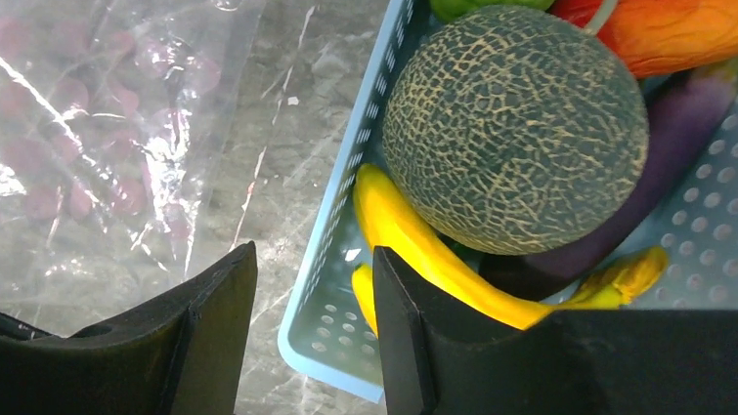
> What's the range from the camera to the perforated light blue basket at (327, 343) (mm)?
252 millimetres
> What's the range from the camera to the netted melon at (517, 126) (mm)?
164 millimetres
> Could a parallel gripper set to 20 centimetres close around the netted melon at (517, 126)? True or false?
True
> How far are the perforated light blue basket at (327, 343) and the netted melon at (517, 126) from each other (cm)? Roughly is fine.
16 centimetres
